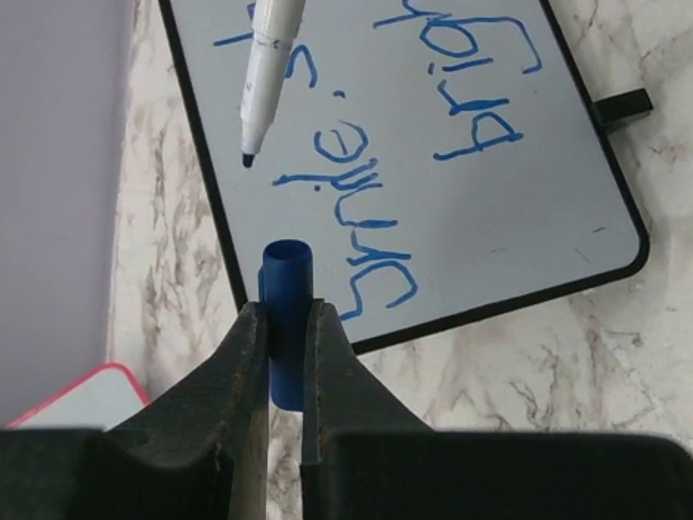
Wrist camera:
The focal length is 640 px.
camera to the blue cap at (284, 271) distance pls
From the viewpoint of this photo, the blue cap at (284, 271) is 5.3 inches away.

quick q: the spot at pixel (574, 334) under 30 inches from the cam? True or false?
true

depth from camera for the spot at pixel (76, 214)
The spot at pixel (76, 214) lies at roughly 27.3 inches from the camera.

